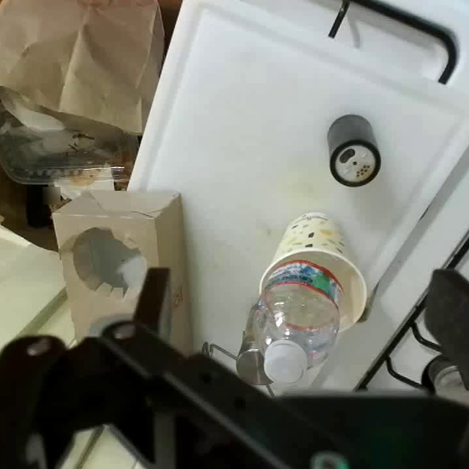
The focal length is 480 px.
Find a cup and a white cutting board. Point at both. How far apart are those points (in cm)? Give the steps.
Cup: at (312, 243), depth: about 39.9 cm
White cutting board: at (263, 80), depth: about 44.3 cm
Gap across the image: about 15.5 cm
Depth gap = 44.3 - 39.9 = 4.4 cm
Total distance = sqrt(gap across the image^2 + depth gap^2) = sqrt(15.5^2 + 4.4^2) = 16.1 cm
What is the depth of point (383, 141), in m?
0.44
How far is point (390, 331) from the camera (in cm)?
57.1
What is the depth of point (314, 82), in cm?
43.4
